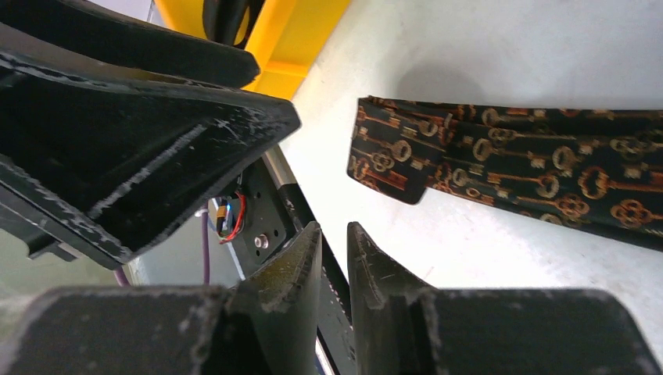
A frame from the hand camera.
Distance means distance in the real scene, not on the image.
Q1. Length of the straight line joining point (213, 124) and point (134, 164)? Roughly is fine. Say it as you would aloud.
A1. twenty-nine millimetres

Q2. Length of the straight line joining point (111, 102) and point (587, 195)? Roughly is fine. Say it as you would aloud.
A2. one hundred seventy-six millimetres

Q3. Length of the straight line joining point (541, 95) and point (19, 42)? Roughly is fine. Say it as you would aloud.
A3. one hundred eighty-six millimetres

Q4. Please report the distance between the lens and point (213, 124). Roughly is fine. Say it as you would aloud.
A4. one hundred twenty-two millimetres

